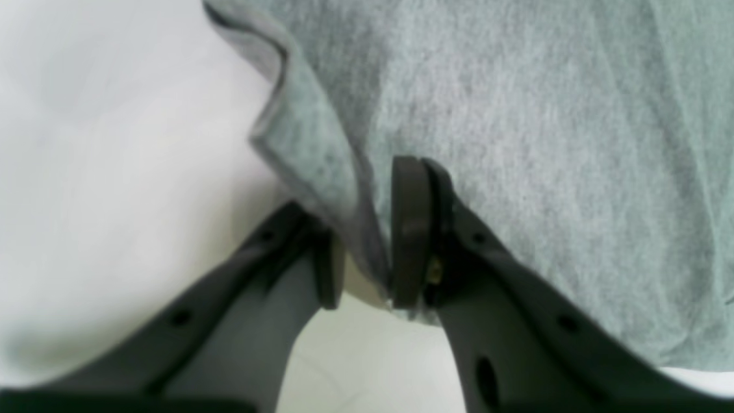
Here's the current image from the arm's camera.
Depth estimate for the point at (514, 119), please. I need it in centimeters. Somewhere near 15.2 cm.
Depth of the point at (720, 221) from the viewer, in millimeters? Estimated at 196 mm.
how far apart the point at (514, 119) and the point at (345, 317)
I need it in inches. approx 4.3 in
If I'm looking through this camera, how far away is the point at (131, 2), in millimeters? About 107 mm from the camera.
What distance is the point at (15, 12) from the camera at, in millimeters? Approximately 98 mm.
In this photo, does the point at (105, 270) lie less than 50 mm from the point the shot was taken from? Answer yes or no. No
